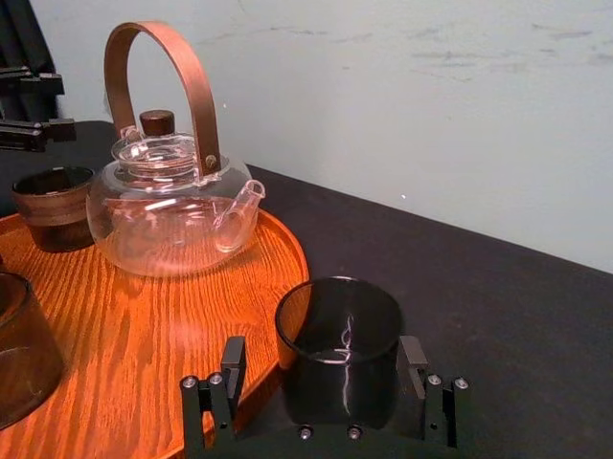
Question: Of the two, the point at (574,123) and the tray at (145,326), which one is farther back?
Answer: point at (574,123)

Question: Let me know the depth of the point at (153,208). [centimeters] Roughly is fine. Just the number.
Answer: 28

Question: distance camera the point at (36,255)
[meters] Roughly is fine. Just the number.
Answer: 0.34

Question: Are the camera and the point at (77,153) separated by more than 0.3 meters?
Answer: yes

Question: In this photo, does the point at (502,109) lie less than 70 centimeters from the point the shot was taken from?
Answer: yes

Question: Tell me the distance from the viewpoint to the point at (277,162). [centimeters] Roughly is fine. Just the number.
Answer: 53

